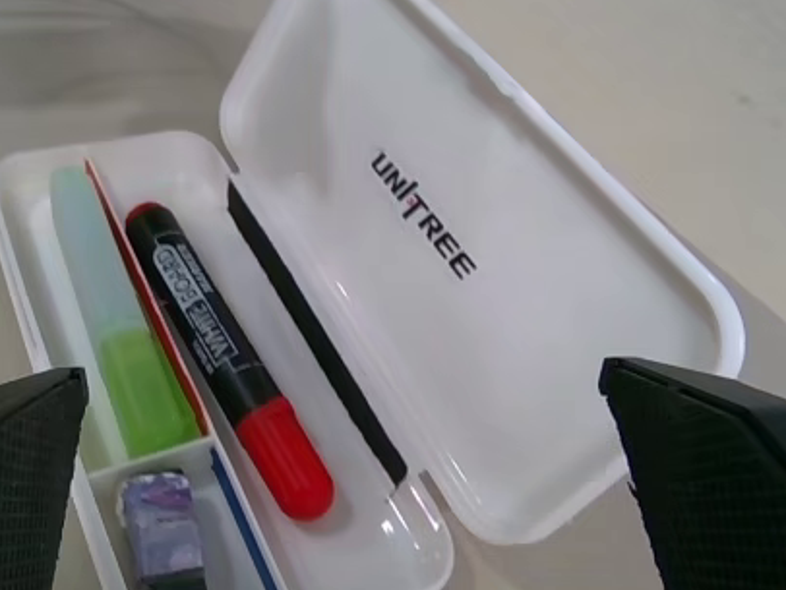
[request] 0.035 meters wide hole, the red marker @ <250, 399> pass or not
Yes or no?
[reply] yes
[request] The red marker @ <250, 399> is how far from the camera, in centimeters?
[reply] 21.3
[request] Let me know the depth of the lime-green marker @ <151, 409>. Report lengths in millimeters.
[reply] 202
